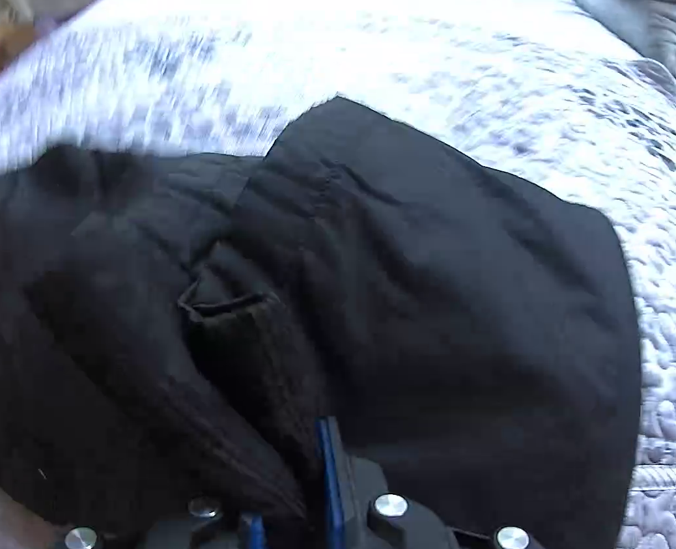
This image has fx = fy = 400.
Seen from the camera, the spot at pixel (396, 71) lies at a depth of 41 centimeters.
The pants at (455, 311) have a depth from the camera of 14 centimeters.
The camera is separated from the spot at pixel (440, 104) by 37 centimeters.
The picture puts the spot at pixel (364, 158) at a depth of 18 centimeters.
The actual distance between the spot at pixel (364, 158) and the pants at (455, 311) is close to 8 centimeters.
